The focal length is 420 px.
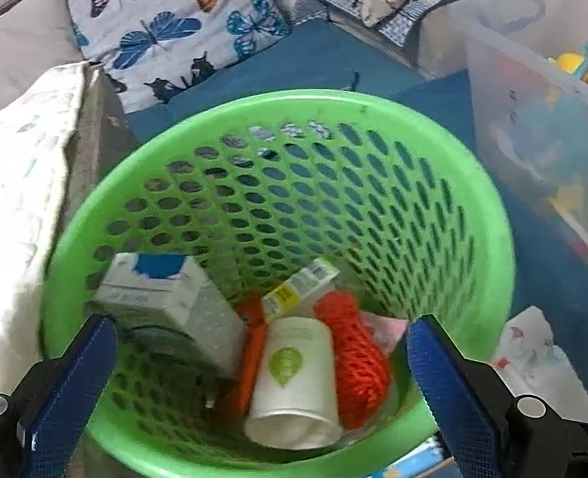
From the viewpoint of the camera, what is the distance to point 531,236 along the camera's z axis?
504 millimetres

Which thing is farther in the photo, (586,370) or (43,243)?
(586,370)

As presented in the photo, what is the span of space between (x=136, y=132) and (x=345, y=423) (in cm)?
92.5

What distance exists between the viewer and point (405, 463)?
33.8 cm

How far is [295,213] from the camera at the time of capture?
377 mm

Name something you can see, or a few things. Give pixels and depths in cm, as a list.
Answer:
- green basket [497, 238]: 19.2 cm
- milk carton [170, 296]: 23.2 cm

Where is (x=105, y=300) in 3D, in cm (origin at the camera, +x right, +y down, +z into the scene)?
(-11.7, 4.0, 24.4)

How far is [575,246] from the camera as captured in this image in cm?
45.8

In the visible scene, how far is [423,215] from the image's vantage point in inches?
11.27

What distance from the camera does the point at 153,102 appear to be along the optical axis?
1072mm

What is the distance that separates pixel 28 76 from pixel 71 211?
97.3 cm

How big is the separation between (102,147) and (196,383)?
0.246 metres

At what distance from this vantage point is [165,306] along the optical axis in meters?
0.229

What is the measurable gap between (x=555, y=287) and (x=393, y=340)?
0.252 m

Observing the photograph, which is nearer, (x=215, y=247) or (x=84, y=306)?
(x=84, y=306)

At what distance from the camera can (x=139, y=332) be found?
265 mm

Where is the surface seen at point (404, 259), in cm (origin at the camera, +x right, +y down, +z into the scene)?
(9.2, 1.7, 33.9)

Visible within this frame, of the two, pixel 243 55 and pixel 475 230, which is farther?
pixel 243 55
